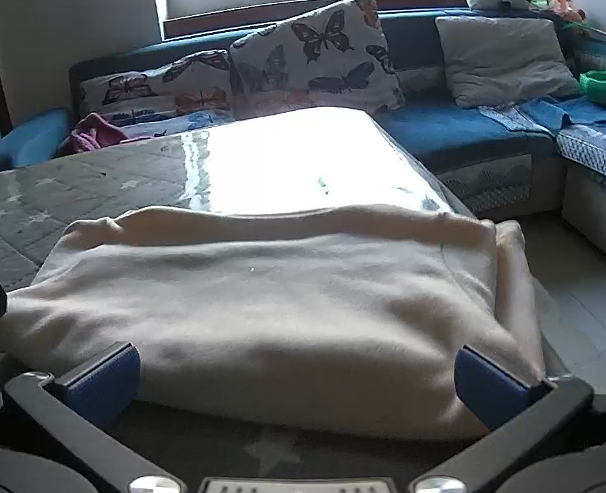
1. distance camera the garment at (x=271, y=287)
No need to be exact.
24 cm
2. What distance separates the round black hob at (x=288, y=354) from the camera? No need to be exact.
This photo doesn't show any round black hob.
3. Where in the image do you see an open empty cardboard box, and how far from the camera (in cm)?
I'd need a view that shows the open empty cardboard box, and this one doesn't.
